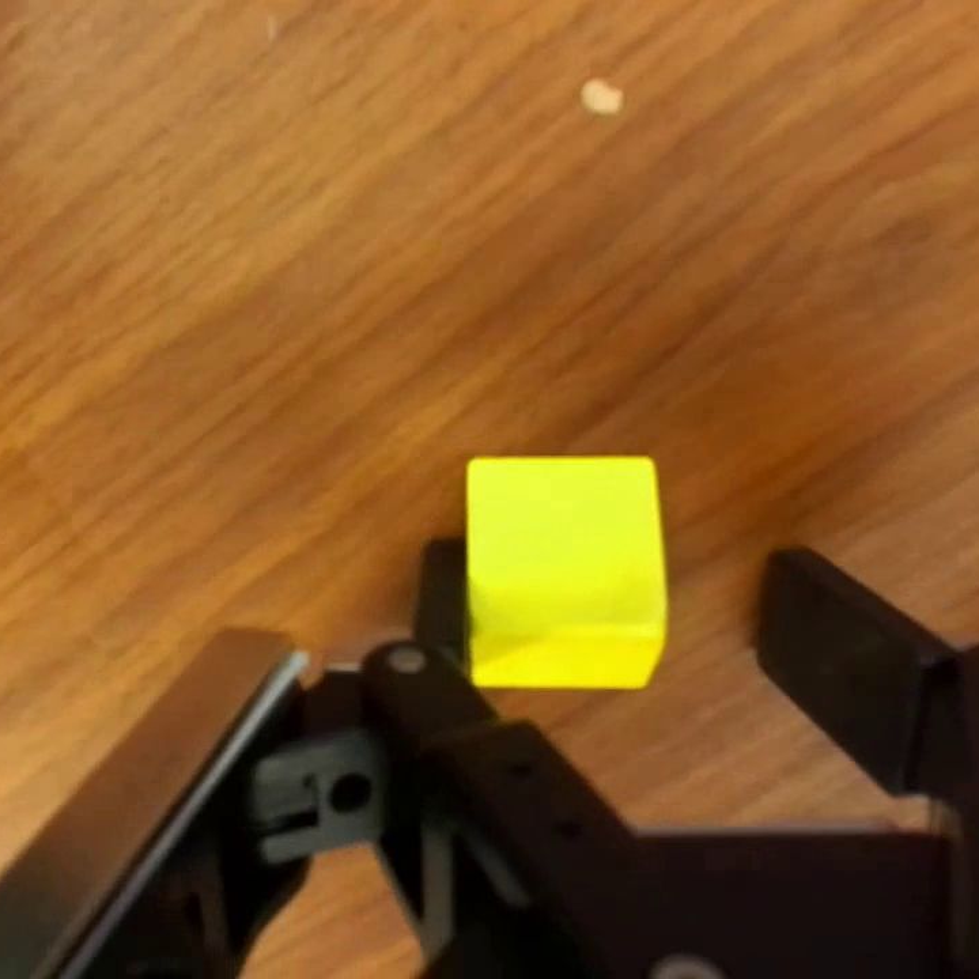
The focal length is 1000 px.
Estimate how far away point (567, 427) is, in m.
0.162
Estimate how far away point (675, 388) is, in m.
0.159
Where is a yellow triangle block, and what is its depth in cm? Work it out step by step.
Position in the image: (564, 563)
Edges: (567, 457), (567, 688)
Size in pixels = 688 - 457 = 231 px
Physical size ≈ 3.8 cm
Depth = focal length × physical size / size in pixels = 1000 × 3.8 / 231 = 16.5 cm
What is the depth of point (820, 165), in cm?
14.7
